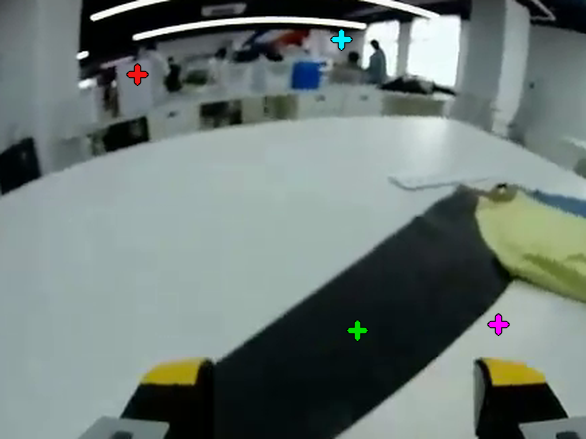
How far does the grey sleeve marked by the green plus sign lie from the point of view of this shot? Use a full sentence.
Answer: The photo places the grey sleeve marked by the green plus sign at a depth of 19.7 cm.
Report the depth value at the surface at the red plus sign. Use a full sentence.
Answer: The distance from the camera to the surface at the red plus sign comes out to 169.2 cm.
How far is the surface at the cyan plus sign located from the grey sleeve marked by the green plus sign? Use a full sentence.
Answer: The real-world distance between the surface at the cyan plus sign and the grey sleeve marked by the green plus sign is approximately 669.1 cm.
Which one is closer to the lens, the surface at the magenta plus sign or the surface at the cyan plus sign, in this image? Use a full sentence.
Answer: Comparing the surface at the magenta plus sign with the surface at the cyan plus sign, the nearer to the camera is the surface at the magenta plus sign.
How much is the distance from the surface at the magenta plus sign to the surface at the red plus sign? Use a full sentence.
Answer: The surface at the red plus sign lies at a distance from the surface at the magenta plus sign of about 233.3 cm.
